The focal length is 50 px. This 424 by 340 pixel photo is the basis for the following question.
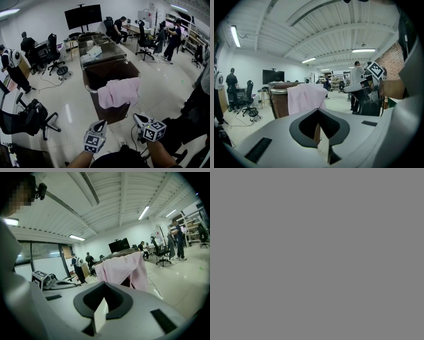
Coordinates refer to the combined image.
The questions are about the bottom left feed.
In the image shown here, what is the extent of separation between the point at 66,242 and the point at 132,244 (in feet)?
14.821

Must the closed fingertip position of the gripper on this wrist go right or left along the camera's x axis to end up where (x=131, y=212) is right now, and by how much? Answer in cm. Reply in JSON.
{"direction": "right", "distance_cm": 149.4}

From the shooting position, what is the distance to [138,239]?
3045mm

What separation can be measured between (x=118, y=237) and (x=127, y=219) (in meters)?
1.394

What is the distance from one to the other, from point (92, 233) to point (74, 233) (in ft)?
4.263

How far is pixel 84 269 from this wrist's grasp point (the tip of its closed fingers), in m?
3.527

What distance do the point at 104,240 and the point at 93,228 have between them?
1.113 m

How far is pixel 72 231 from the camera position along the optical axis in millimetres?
2307

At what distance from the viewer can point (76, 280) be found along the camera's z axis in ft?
6.524

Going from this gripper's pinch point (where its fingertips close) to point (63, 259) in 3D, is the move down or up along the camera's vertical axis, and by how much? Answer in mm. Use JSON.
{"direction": "down", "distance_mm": 177}

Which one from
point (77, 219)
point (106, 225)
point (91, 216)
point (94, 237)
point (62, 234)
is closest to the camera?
point (77, 219)

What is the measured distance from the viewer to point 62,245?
2.553 m

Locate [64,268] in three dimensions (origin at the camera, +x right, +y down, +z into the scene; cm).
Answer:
(-236.2, 77.8, 234.5)

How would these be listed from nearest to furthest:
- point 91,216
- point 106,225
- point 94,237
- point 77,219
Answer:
point 77,219
point 91,216
point 106,225
point 94,237

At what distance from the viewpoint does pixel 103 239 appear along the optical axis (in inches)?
138.47

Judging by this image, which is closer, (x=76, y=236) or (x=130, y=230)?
(x=76, y=236)

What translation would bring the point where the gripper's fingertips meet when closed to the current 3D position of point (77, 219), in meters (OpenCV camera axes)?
(-1.036, -1.447, 1.391)

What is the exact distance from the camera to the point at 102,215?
200.4 centimetres

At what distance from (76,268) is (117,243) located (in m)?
2.750

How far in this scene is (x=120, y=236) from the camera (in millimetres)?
3281

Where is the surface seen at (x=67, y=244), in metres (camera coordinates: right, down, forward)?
(-2.600, -0.778, 2.917)

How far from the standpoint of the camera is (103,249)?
11.765 feet

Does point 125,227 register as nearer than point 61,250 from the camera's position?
No

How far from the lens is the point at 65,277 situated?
2.223 m

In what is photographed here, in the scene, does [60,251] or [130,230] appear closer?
[60,251]

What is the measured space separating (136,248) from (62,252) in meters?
4.609

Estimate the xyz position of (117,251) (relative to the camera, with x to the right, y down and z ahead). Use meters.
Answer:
(0.747, -0.268, 3.015)
